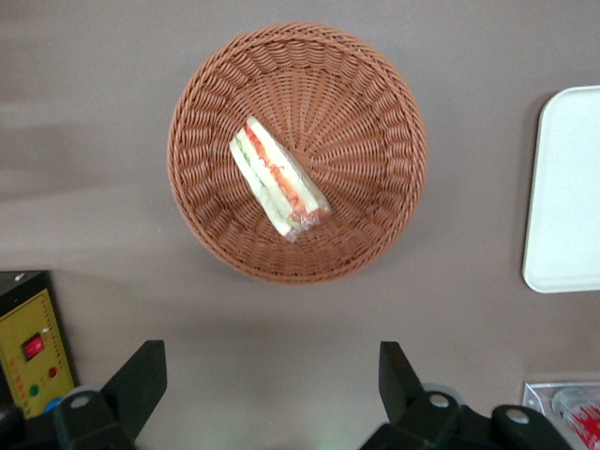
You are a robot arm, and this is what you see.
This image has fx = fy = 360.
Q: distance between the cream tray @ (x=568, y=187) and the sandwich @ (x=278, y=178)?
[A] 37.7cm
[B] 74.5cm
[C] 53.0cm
A
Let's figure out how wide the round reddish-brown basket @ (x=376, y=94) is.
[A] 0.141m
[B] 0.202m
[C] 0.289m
C
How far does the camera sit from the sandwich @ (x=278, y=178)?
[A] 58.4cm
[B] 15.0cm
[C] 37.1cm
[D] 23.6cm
C
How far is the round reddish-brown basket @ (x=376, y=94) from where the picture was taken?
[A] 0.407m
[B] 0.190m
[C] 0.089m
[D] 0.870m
A
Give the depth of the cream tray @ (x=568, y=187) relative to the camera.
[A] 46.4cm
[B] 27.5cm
A
